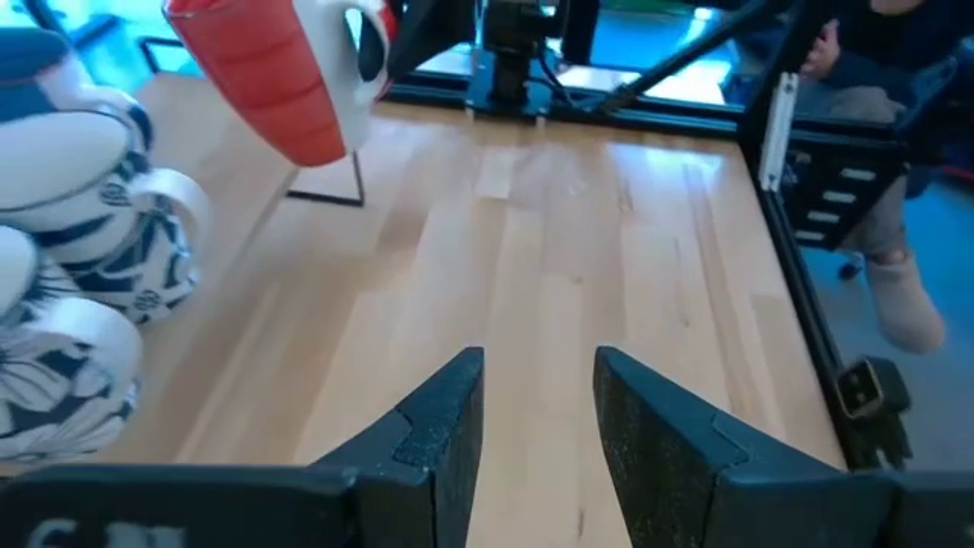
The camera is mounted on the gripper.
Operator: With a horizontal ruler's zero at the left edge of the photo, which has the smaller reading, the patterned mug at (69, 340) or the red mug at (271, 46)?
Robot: the patterned mug
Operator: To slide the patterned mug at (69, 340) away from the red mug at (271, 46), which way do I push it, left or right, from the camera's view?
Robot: left
